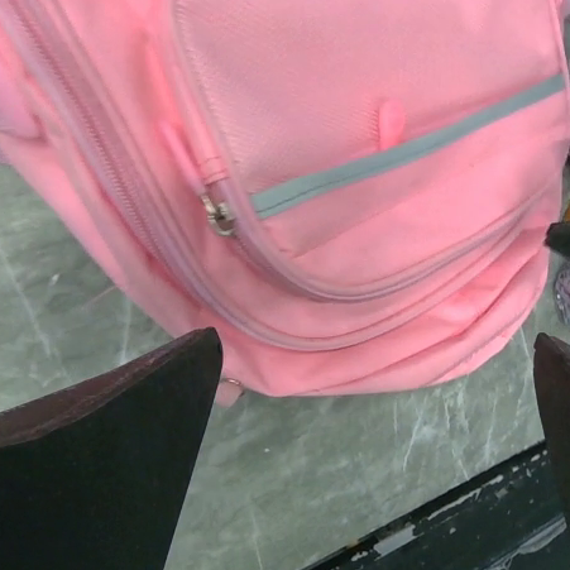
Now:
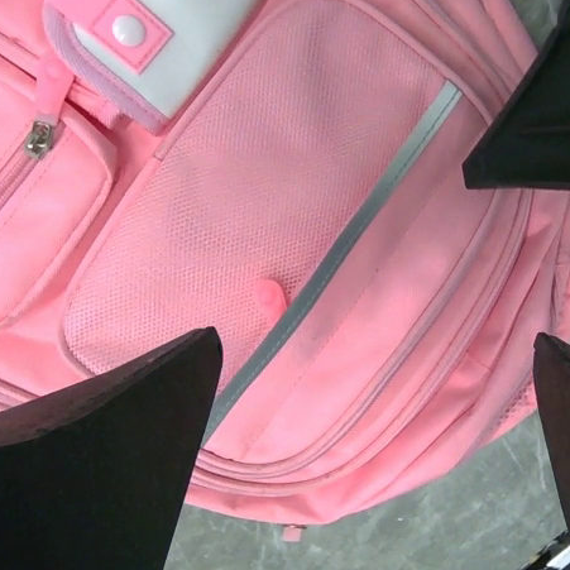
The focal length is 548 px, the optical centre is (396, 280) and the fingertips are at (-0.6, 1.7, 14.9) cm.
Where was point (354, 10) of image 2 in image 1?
out of view
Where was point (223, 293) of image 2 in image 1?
[356, 87]
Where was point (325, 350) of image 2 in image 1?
[409, 202]
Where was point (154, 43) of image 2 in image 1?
out of view
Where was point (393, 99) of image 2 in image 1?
[531, 54]
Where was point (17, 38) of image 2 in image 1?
out of view
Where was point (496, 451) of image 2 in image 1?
[384, 413]
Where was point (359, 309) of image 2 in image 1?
[449, 186]
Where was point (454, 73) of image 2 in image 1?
[566, 71]
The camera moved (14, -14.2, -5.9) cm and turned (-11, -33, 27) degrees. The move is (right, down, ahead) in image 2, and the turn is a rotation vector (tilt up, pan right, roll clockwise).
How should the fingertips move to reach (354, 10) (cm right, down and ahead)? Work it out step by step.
Same point in image 1: out of view, so can't triangulate
Estimated depth ≈ 25.5 cm
Right of the camera = (x - centre x) * depth / focal length = (354 - 396) * 25.5 / 548 = -2.0 cm
Down from the camera = (y - centre y) * depth / focal length = (10 - 280) * 25.5 / 548 = -12.6 cm
Offset = (right, down, depth) - fingertips = (-2.0, -12.6, 25.5) - (-0.6, 1.7, 14.9) = (-1.4, -14.3, 10.6) cm
Would closing now pinch that exact spot? no
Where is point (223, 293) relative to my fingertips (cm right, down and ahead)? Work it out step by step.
Same point in image 1: (356, 87)
Lens distortion: small
Without the rotation = (356, 87) rotated by (11, 33, -27) degrees = (561, -97)
Shift in y = -97 - 293 = -390 px
Pixels from centre = -97 - 280 = -377 px
Depth = (focal length * move down - pixels from centre * move ahead) / shift = (548 * (-14.2) - (-377) * (-5.9)) / (-390) = (-7781.6 - 2224.3) / (-390) = -10005.9 / (-390) = 25.7 cm
Right of the camera = (x - centre x) * depth / focal length = (223 - 396) * 25.7 / 548 = -8.1 cm
Down from the camera = (y - centre y) * depth / focal length = (293 - 280) * 25.7 / 548 = 0.6 cm
Offset = (right, down, depth) - fingertips = (-8.1, 0.6, 25.7) - (-0.6, 1.7, 14.9) = (-7.5, -1.1, 10.8) cm
Would closing now pinch that exact spot? no
